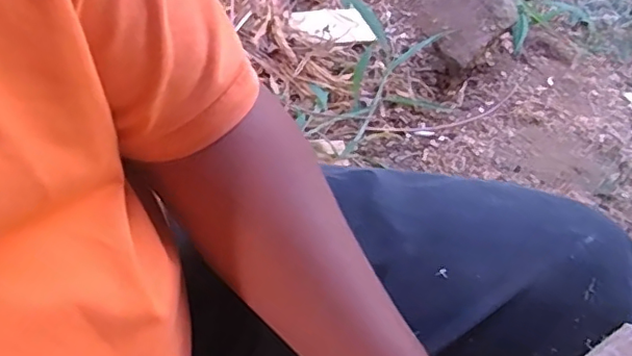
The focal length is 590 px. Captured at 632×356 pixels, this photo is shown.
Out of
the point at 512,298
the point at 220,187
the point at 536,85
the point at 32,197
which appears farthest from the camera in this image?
the point at 536,85

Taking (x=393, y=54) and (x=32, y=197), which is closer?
(x=32, y=197)

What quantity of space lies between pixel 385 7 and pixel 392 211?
1.721 ft

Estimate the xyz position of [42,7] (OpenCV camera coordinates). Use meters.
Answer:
(-0.093, -0.058, 0.199)

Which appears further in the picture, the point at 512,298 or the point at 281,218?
the point at 512,298

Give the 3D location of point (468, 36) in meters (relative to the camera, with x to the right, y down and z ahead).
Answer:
(0.218, -0.202, 0.840)

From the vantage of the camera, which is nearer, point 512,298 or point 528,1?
point 512,298

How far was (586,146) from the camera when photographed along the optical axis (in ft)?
3.107

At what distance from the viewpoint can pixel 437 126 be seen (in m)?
0.829

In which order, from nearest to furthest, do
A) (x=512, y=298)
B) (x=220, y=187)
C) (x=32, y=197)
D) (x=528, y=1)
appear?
1. (x=32, y=197)
2. (x=220, y=187)
3. (x=512, y=298)
4. (x=528, y=1)

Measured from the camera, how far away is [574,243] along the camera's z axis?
0.392 meters

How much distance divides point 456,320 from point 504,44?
0.746m

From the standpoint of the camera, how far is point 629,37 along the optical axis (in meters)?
1.227

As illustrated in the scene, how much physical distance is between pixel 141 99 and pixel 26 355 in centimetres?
12.1

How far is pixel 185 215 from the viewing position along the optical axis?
333 millimetres

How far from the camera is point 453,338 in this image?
0.385 meters

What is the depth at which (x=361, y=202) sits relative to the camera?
408 mm

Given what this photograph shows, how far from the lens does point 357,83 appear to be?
792 mm

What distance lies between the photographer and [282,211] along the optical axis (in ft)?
1.034

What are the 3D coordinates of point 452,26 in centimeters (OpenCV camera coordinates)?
(19.7, -21.9, 84.8)

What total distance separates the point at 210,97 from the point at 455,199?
200 millimetres

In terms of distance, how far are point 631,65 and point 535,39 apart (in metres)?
0.288

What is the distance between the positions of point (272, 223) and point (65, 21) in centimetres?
14.8
